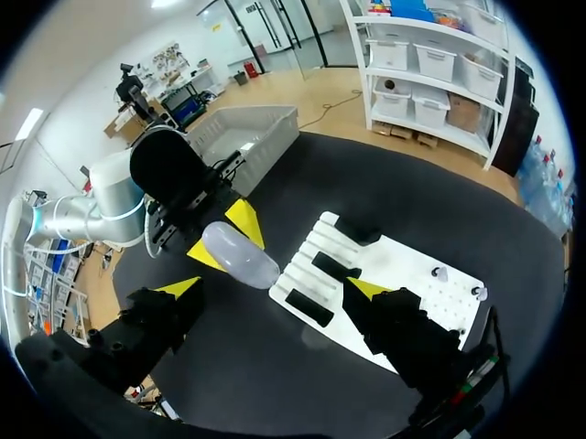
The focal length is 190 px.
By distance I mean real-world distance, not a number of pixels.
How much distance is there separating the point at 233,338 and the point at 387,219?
30.1cm

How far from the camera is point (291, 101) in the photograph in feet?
7.24

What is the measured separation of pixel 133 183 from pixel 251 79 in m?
4.42

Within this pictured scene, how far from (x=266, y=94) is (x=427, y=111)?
2380mm

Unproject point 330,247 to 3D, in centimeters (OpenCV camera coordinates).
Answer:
(7.2, 4.9, 26.9)

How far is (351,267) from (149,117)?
240.0 centimetres

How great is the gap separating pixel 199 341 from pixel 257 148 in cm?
36.9

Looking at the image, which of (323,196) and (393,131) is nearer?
(323,196)

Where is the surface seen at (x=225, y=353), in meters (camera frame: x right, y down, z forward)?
(-0.085, 0.217, 0.233)

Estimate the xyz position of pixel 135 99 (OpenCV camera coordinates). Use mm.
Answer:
(-1550, -1216, 1343)

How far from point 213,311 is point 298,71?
3.88 meters

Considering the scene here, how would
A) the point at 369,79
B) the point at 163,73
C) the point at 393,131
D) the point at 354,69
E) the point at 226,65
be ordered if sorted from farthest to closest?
the point at 226,65 → the point at 163,73 → the point at 354,69 → the point at 393,131 → the point at 369,79

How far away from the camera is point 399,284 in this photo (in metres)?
0.20

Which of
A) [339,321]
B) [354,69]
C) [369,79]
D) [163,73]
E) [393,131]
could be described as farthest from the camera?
[163,73]

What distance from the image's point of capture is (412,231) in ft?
0.79

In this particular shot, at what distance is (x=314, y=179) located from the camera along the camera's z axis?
14.08 inches

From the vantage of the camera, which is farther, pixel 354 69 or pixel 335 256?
pixel 354 69

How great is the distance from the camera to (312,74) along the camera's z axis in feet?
8.56

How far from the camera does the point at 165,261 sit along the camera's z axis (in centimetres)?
37.5

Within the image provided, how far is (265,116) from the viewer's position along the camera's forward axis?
1.559 feet

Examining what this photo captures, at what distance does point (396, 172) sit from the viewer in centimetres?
30.3

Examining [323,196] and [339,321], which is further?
[323,196]

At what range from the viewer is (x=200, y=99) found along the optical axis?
316.6 cm
